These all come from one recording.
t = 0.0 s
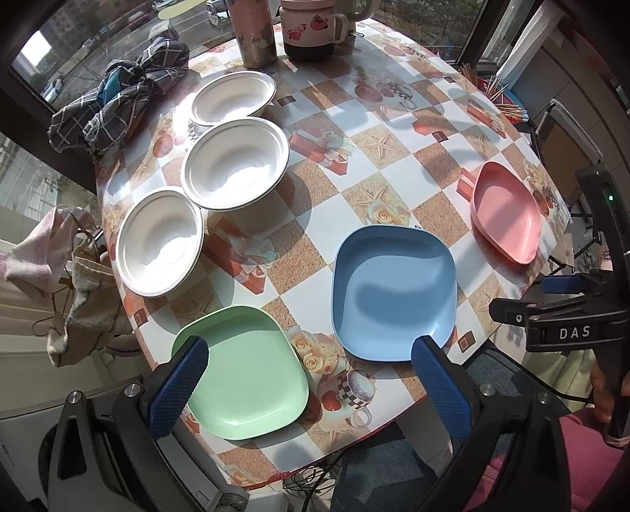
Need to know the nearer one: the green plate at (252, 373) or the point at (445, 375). the point at (445, 375)
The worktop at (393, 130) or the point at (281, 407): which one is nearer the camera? the point at (281, 407)
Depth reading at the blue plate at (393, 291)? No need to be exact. 25 centimeters
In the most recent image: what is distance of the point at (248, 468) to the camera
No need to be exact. 22 centimeters
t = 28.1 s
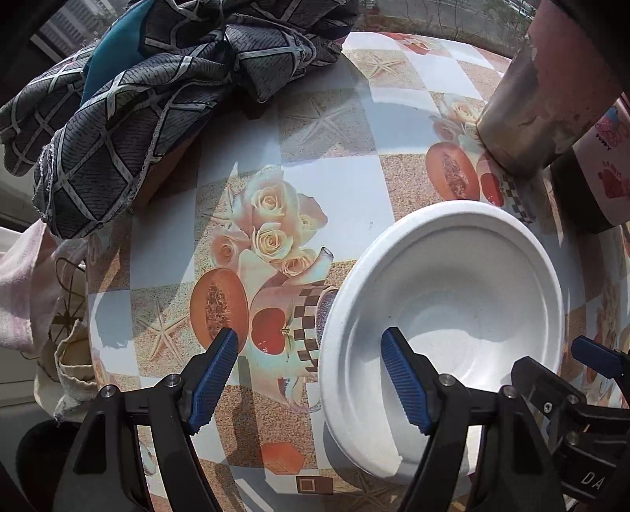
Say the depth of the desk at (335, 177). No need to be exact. 14 centimeters
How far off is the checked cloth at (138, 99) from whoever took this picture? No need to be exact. 9 centimeters
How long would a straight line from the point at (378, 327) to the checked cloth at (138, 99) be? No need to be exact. 19 centimeters
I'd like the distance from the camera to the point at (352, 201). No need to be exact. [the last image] 13 centimeters
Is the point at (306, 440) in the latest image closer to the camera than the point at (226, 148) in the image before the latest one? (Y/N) Y
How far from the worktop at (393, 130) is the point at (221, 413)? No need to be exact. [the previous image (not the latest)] 42 centimeters
